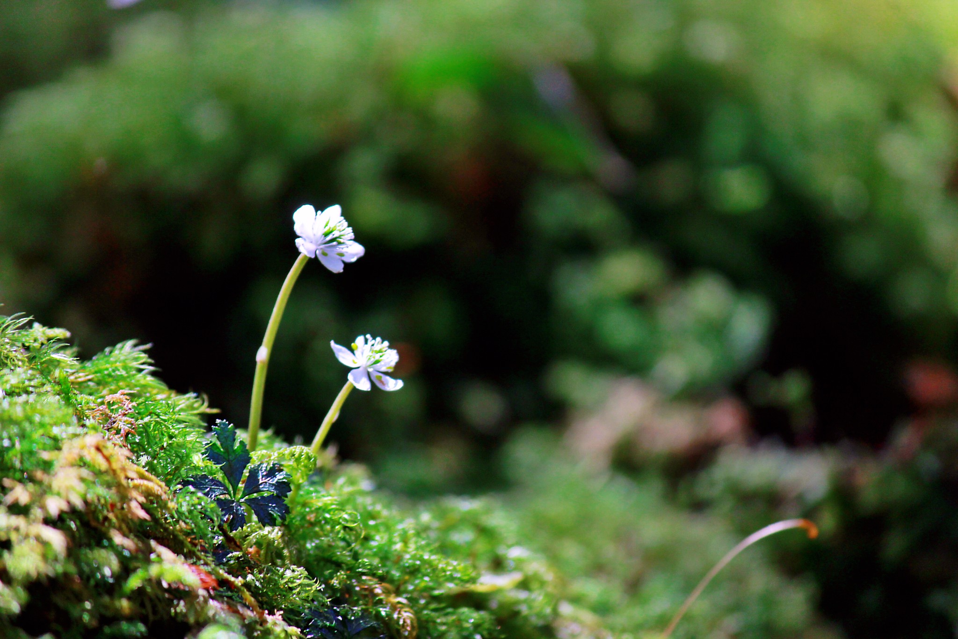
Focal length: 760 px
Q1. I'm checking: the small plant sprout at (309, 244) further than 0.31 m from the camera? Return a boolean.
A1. False

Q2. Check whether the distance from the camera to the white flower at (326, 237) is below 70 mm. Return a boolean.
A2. False

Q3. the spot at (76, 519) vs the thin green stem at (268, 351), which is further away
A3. The thin green stem at (268, 351).

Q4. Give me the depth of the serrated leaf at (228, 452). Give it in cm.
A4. About 13.5 cm.

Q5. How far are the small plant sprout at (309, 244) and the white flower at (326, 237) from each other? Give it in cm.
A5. About 0.5 cm.

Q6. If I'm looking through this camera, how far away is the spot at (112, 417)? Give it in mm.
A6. About 140 mm.

